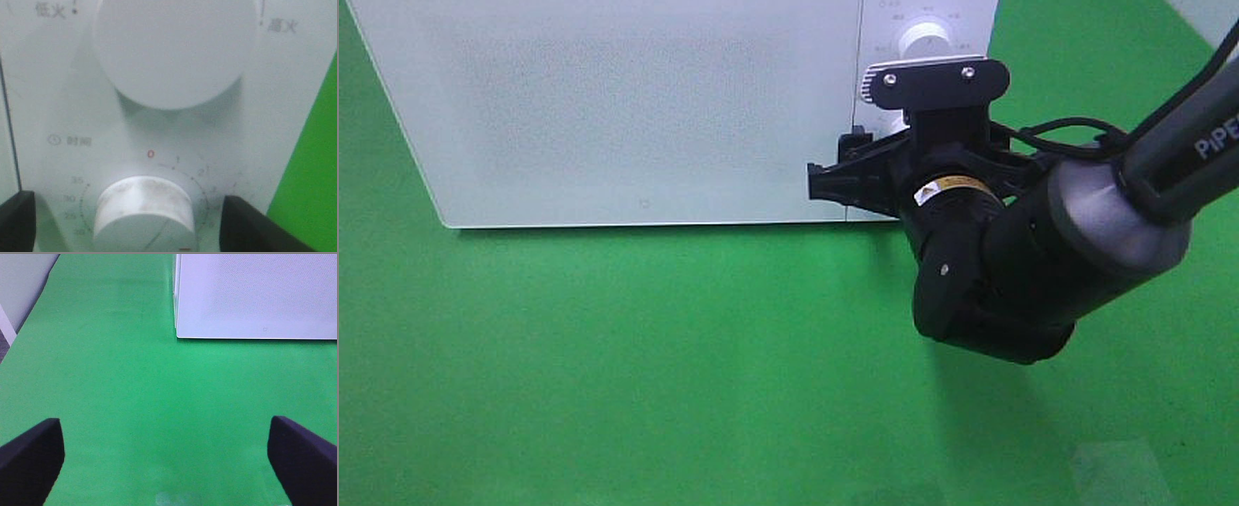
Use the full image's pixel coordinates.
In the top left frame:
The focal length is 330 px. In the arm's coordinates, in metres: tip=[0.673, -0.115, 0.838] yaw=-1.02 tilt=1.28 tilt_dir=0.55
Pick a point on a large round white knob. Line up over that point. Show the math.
Large round white knob: at (175, 42)
Spot straight below the gripper: (133, 216)
Gap right in the image: about 0.008 m
Gap up in the image: about -0.004 m
Image right, in the arm's axes = (cos(yaw), sin(yaw)) = (cos(-1.02), sin(-1.02)) = (0.523, -0.852)
Image up, in the arm's axes = (-sin(yaw), cos(yaw)) = (0.852, 0.523)
Move = gap right * image right + gap up * image up = 0.008 * (0.523, -0.852) + (-0.004) * (0.852, 0.523) = (0.001, -0.009) m
New position = tip + move = (0.673, -0.115) + (0.001, -0.009) = (0.674, -0.124) m
Length of the move = sqrt(0.001^2 + (-0.009)^2) = 0.009 m
Lined up to begin with (within 0.02 m)? 0.009 < 0.02, so yes
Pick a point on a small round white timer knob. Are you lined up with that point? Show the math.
Small round white timer knob: at (142, 225)
Spot straight below the gripper: (133, 216)
Gap right in the image: about 0.003 m
Gap up in the image: about -0.009 m
Image right, in the arm's axes = (cos(yaw), sin(yaw)) = (cos(-1.02), sin(-1.02)) = (0.523, -0.852)
Image up, in the arm's axes = (-sin(yaw), cos(yaw)) = (0.852, 0.523)
Move = gap right * image right + gap up * image up = 0.003 * (0.523, -0.852) + (-0.009) * (0.852, 0.523) = (-0.006, -0.007) m
New position = tip + move = (0.673, -0.115) + (-0.006, -0.007) = (0.667, -0.122) m
Length of the move = sqrt((-0.006)^2 + (-0.007)^2) = 0.009 m
Lined up (within 0.02 m)? 0.009 < 0.02, so yes
